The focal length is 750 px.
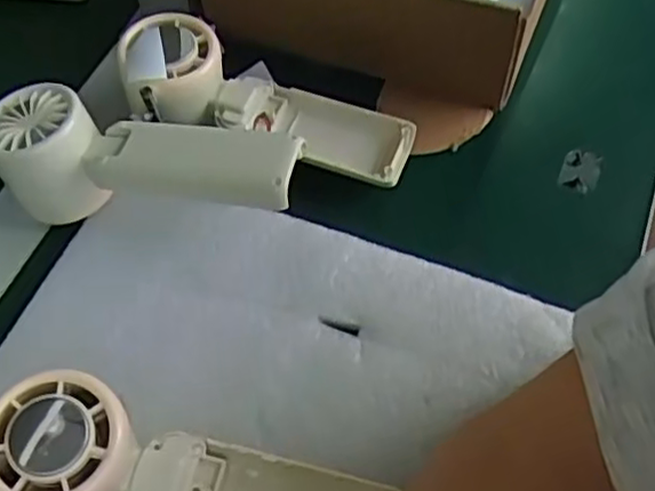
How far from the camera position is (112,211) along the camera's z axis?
0.390 meters

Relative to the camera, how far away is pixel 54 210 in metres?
0.384

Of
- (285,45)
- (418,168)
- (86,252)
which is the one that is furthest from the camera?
(285,45)

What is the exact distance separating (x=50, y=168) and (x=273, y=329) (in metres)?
0.136

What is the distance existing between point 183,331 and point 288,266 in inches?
2.41

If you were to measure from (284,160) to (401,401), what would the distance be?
123 mm

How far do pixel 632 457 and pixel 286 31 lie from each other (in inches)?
12.59

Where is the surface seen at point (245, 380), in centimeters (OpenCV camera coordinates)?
(-3.8, 6.3, 34.4)

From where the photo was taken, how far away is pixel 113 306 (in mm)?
363

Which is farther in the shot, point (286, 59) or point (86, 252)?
point (286, 59)

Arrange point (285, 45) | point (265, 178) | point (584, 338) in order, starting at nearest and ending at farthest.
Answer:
point (584, 338) < point (265, 178) < point (285, 45)

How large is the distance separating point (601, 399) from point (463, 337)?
0.119m

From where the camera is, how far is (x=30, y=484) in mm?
270

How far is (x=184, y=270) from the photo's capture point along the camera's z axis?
376 mm

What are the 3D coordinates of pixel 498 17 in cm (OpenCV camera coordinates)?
(8.8, -11.7, 39.0)

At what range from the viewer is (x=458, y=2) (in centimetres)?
40.1

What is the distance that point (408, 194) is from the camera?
0.412m

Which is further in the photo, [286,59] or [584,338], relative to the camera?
[286,59]

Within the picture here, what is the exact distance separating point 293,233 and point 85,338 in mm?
115

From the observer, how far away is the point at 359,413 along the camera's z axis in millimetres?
336

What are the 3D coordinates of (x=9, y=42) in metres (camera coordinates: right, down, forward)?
(-0.233, -0.149, 0.538)

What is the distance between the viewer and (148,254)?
381mm

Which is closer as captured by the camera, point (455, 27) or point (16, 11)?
point (455, 27)
